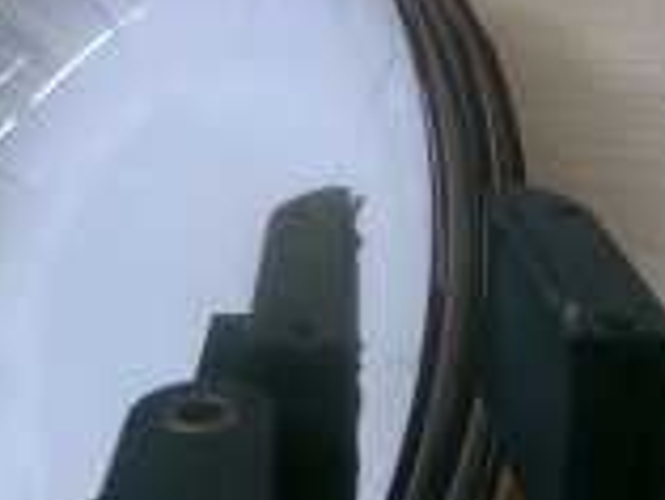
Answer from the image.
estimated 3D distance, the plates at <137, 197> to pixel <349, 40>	7.1 centimeters.
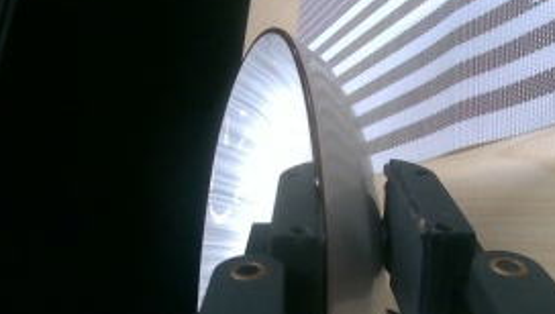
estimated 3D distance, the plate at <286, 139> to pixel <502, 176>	10.4 centimeters.
